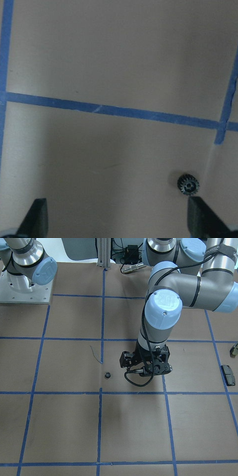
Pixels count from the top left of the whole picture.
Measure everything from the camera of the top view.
the small black bearing gear at (188, 184) range from camera (centimeters)	26
